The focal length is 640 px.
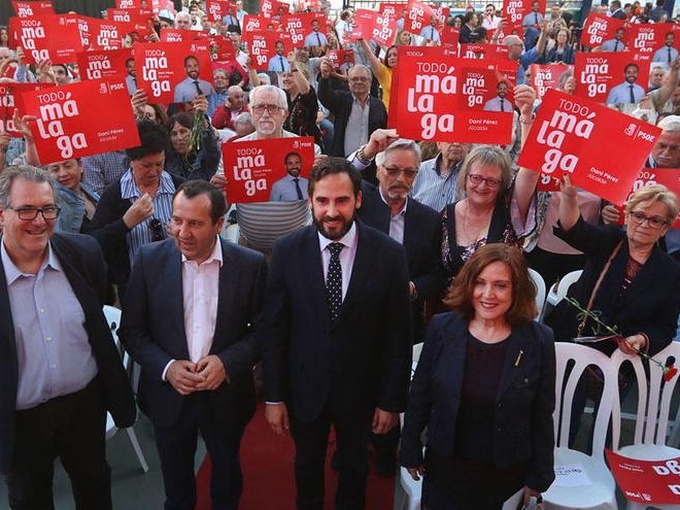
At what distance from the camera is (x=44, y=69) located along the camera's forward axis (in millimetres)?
7297

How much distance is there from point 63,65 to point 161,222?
5614 millimetres

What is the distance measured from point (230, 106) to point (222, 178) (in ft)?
11.5

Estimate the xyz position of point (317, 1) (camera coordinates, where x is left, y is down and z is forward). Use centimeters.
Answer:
(58, -652, 1638)

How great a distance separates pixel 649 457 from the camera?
3.22 metres

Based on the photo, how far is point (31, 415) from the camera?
258 cm

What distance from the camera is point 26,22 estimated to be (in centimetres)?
748

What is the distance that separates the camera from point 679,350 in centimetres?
327

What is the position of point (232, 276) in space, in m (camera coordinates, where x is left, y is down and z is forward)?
(0.47, 0.09, 2.77)

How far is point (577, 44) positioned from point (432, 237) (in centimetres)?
1363

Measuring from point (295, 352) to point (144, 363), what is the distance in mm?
666

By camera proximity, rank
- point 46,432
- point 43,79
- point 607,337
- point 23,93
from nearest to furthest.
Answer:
point 46,432, point 607,337, point 23,93, point 43,79

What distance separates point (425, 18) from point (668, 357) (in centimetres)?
817

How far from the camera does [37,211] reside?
236 cm

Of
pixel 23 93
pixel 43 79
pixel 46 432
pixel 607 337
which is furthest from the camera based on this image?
pixel 43 79

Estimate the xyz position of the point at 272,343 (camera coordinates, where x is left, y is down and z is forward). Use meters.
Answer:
(0.30, 0.39, 2.78)

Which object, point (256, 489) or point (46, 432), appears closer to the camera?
point (46, 432)

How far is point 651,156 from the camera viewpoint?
14.9ft

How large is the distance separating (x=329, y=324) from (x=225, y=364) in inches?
19.4

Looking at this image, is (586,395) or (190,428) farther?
(586,395)

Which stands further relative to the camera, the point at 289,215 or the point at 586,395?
the point at 289,215

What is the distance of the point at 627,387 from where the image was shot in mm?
3748

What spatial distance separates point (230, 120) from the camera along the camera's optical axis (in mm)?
7364
